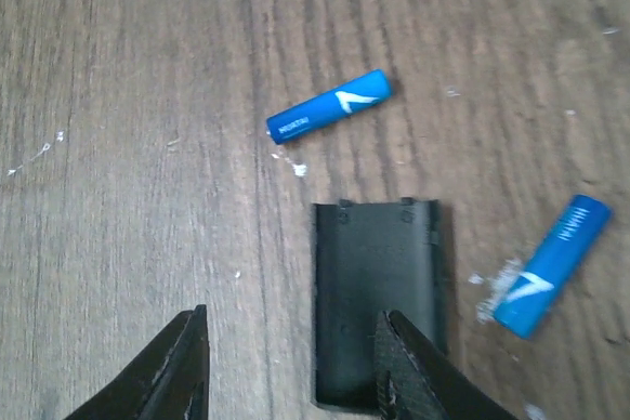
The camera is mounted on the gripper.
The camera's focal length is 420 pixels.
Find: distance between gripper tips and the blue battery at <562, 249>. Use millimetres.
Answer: 74 millimetres.
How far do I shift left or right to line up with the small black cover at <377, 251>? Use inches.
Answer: Right 0.8 inches.
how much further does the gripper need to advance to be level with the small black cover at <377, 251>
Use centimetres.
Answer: 3.7 centimetres.
